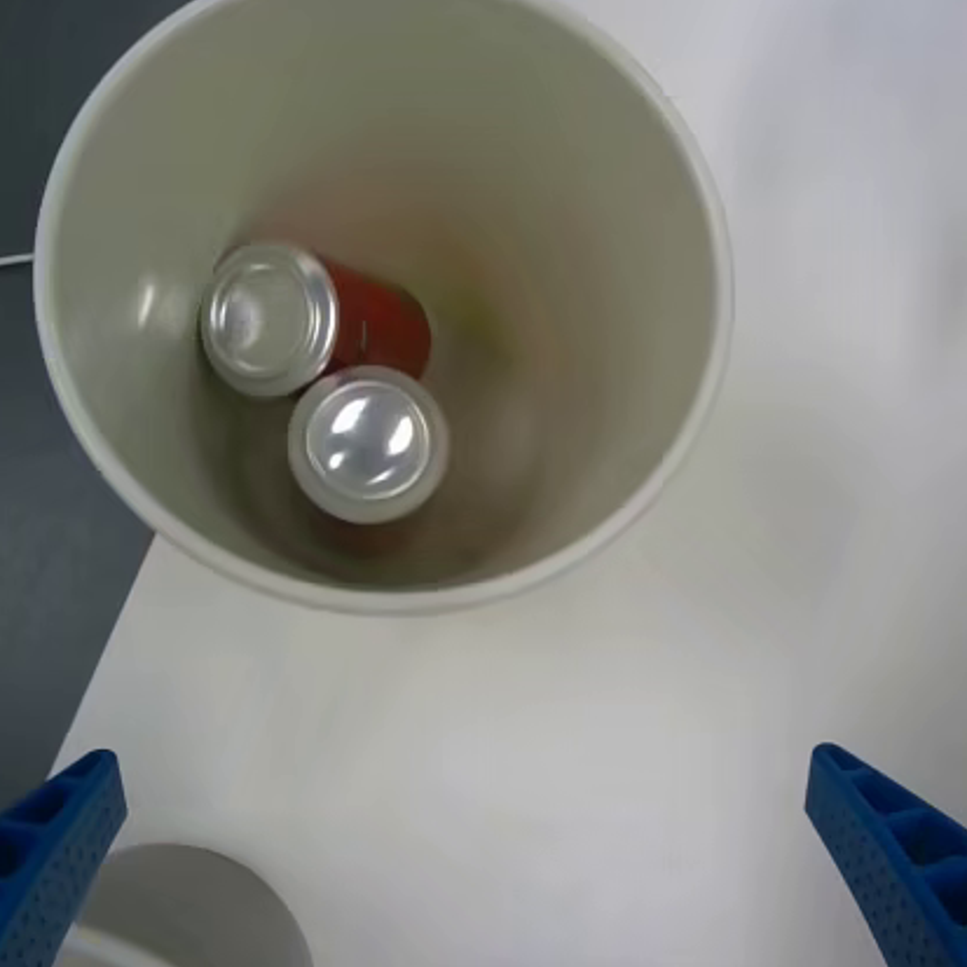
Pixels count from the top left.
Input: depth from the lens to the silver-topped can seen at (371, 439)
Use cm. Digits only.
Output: 36.0
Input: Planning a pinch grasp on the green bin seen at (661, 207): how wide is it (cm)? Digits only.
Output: 20.5
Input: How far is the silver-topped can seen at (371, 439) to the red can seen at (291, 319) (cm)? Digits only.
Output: 6.1
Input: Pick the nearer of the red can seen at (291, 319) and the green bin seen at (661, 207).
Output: green bin
